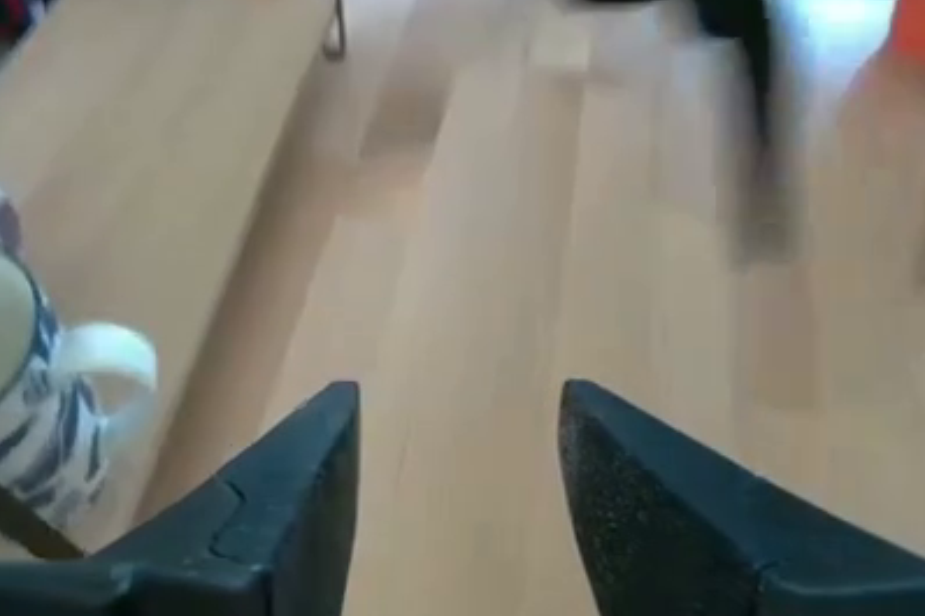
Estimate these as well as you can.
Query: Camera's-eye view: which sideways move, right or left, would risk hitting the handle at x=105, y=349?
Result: left
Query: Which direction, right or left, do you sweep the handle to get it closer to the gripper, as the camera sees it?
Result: right
